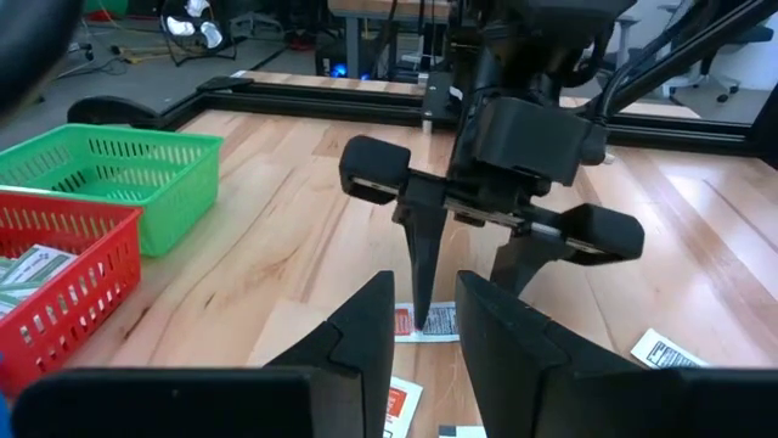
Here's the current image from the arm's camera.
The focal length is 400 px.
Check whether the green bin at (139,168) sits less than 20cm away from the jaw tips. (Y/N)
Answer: N
